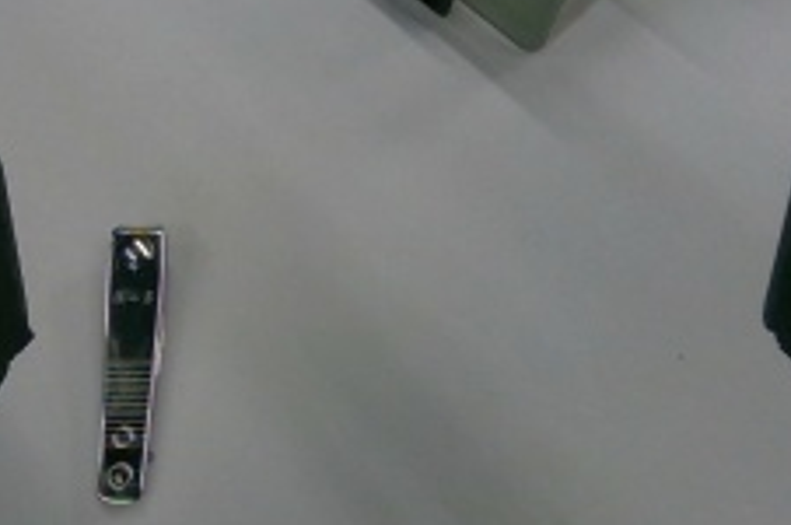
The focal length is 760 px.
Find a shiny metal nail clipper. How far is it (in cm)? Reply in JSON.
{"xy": [134, 271], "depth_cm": 16.9}
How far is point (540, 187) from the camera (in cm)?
18.9
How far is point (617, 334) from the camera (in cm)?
17.3
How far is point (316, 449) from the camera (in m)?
0.161
